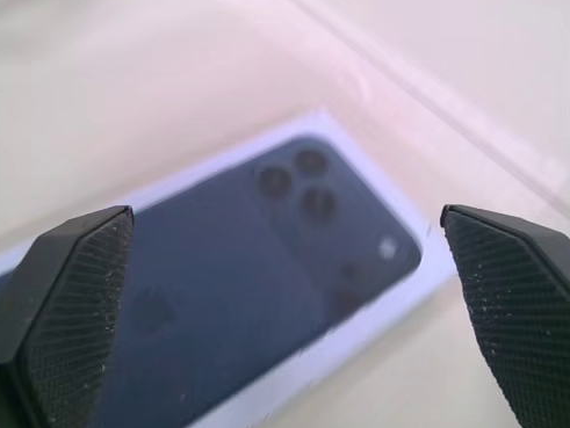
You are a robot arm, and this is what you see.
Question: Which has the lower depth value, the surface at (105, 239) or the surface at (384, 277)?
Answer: Pretty sure it's the surface at (105, 239).

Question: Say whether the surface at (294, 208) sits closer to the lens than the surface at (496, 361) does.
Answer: no

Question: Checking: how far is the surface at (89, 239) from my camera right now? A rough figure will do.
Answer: I'd estimate 75mm.

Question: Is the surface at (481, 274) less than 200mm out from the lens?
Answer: yes

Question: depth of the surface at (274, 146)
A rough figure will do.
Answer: Looks like 215mm.

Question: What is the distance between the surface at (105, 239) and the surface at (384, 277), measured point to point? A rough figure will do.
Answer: I'd say 124mm.

